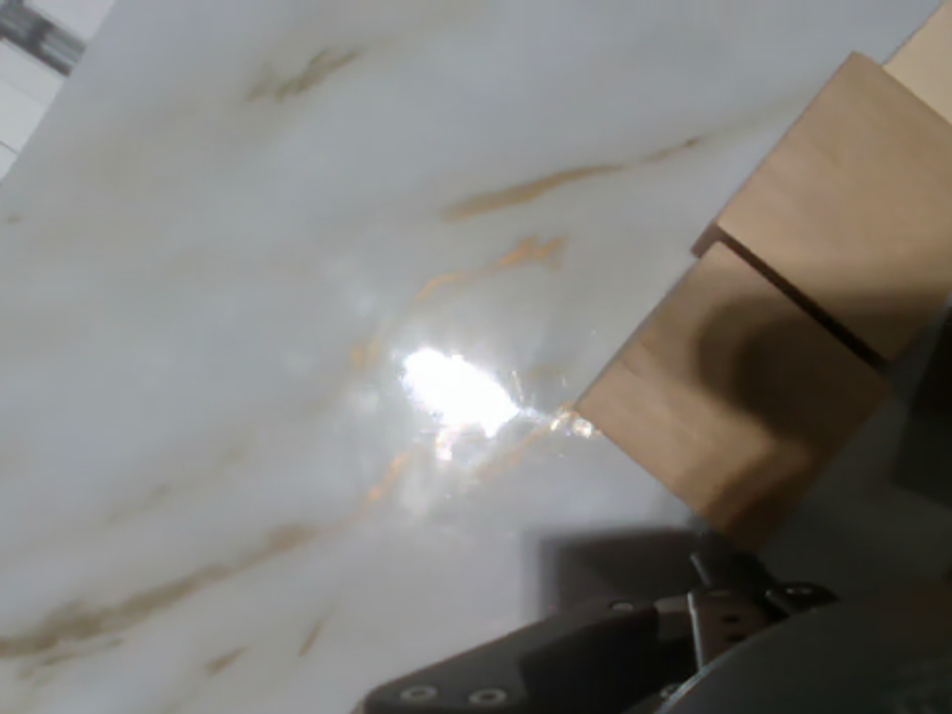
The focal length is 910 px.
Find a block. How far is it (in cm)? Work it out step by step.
Pixel: (733, 394)
Endpoints: (645, 323), (819, 471)
Size in pixels = √((819 − 645)² + (471 − 323)²) = 228 px
Physical size ≈ 4.9 cm
Distance from the camera = focal length × physical size / size in pixels = 910 × 4.9 / 228 = 19.6 cm
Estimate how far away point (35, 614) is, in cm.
24.6
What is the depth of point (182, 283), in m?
0.25
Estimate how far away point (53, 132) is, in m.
0.25
